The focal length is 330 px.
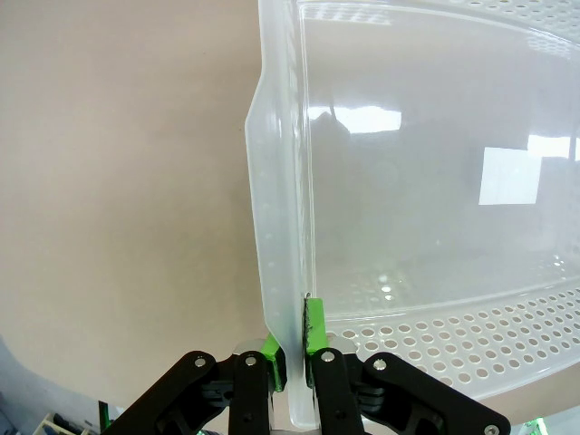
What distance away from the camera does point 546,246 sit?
19.7 cm

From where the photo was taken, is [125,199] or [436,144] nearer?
[436,144]

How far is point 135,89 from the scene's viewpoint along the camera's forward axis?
0.620 ft

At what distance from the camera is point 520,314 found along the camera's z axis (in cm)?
18.5

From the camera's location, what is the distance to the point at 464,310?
0.21 meters

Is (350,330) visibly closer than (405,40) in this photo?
No

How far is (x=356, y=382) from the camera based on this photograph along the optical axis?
96mm

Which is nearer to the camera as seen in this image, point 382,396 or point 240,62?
point 382,396

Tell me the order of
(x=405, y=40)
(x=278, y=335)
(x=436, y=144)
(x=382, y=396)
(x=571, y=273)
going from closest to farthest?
(x=382, y=396) < (x=278, y=335) < (x=405, y=40) < (x=436, y=144) < (x=571, y=273)

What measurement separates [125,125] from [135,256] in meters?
0.10

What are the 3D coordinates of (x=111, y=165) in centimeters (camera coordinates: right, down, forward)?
(-12.8, -4.1, 21.0)

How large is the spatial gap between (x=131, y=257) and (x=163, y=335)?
0.08 m

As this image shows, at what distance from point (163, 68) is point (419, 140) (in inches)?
6.43

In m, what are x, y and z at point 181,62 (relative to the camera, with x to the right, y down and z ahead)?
(-0.067, -0.099, 0.181)

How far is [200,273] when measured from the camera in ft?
0.76

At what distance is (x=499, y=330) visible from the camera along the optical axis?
7.01 inches

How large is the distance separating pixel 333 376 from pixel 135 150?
0.620 ft

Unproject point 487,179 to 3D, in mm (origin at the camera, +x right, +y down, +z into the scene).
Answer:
(126, -27, 183)

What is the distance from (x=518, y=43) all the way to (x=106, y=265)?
34.5 cm

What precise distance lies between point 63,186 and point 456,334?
310 millimetres

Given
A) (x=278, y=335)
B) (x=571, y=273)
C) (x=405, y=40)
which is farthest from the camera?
(x=571, y=273)

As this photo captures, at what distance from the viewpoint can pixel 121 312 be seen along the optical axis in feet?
0.85

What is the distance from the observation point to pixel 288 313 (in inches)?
4.38
